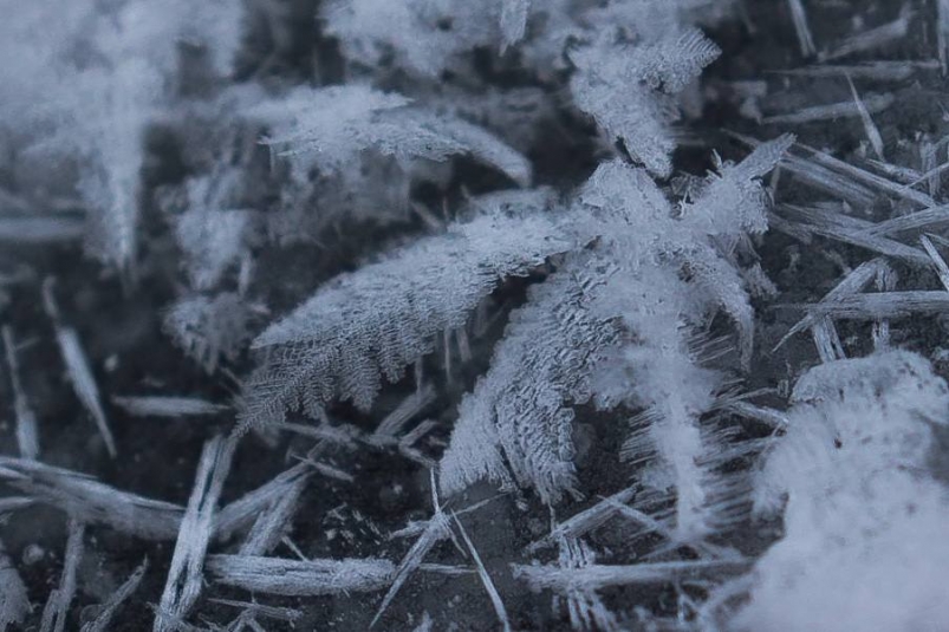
The actual length of the thin ice shard located at (626,573) is close to 0.6 inches.
